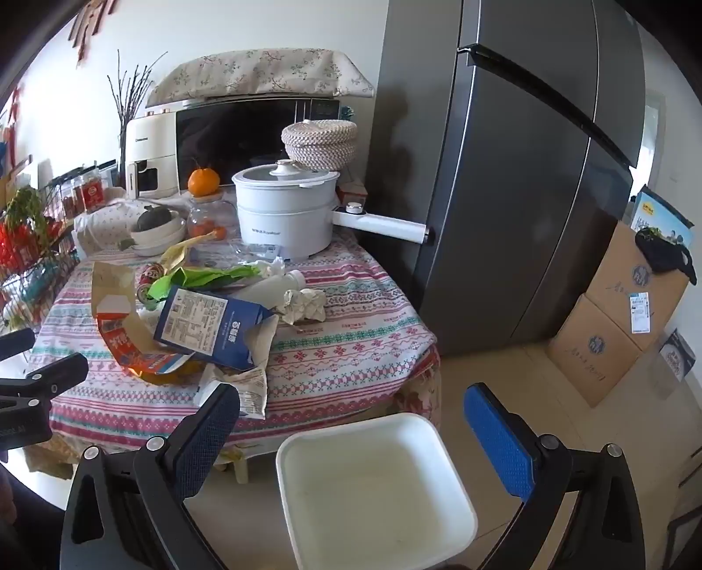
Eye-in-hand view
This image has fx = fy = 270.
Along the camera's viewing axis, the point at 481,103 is 332 millimetres out.
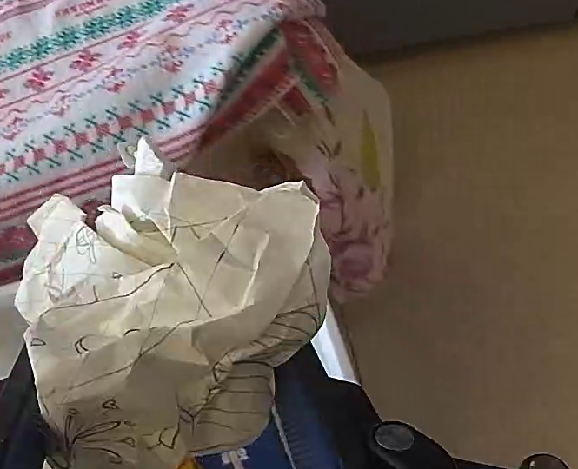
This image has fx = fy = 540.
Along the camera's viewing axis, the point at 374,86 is 415 millimetres out.
